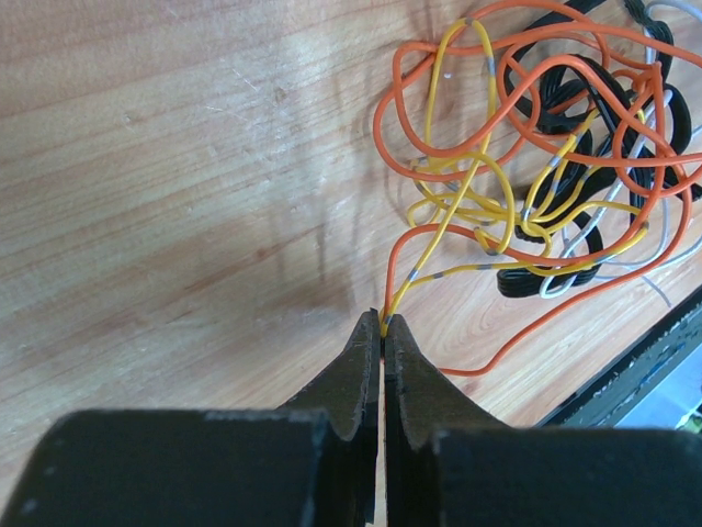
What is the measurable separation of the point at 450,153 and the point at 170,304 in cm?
8.0

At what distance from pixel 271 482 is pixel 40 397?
10.5 cm

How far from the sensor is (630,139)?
0.145 m

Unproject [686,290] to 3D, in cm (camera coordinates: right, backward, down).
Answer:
(30.7, -40.8, 2.5)

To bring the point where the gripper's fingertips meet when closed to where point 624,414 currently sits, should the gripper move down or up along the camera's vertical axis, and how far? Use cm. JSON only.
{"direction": "down", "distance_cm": 14.8}

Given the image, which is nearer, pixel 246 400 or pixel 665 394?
pixel 246 400

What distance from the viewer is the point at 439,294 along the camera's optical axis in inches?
7.16

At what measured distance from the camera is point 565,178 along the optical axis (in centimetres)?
15.9

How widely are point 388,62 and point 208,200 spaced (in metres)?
0.055

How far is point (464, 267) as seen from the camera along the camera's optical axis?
0.177m

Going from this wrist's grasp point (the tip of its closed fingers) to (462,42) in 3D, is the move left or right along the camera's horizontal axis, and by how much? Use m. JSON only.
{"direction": "right", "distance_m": 0.020}

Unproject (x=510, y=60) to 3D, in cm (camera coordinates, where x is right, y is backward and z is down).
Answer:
(4.5, -13.1, -5.7)

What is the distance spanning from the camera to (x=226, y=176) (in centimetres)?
10.9

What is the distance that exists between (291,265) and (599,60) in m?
0.125

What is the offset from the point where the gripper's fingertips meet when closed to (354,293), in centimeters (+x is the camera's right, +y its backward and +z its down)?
(-0.9, -0.5, -0.9)

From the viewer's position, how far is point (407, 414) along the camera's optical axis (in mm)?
74

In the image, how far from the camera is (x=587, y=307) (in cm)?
28.3

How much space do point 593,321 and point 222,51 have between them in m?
0.291

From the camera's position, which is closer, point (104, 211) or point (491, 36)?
point (104, 211)

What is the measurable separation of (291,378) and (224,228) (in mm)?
63

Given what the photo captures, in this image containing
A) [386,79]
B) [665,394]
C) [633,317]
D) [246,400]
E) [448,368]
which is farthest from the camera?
[665,394]

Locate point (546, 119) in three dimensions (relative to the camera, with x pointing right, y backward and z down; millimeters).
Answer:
(63, -147, -46)

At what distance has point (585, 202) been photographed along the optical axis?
16.3cm

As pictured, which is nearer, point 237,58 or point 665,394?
point 237,58

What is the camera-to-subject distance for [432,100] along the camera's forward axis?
128mm

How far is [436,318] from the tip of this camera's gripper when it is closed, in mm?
47

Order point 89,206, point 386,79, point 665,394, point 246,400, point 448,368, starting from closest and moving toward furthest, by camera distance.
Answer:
1. point 89,206
2. point 386,79
3. point 246,400
4. point 448,368
5. point 665,394
